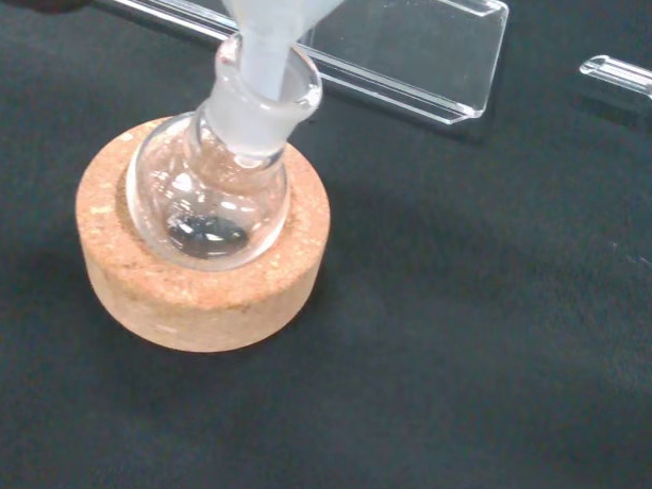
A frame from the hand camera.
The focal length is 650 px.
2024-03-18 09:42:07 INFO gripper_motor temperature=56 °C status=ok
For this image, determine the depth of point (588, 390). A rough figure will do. roughly 0.23 m
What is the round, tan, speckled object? It is a cork ring used as a stand.
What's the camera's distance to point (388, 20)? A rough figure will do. roughly 0.32 m
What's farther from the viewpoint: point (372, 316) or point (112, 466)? point (372, 316)
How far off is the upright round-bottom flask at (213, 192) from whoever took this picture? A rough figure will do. roughly 0.19 m
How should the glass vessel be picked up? Grip it gently by the neck after removing the funnel, and keep it upright because the glass can break.
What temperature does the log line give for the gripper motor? 56 °C
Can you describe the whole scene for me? A small clear glass flask sits in a round cork ring on a dark surface, with a whitish funnel in its neck. Behind it lies a flat clear plastic piece, and another clear object is partly visible at the right edge.
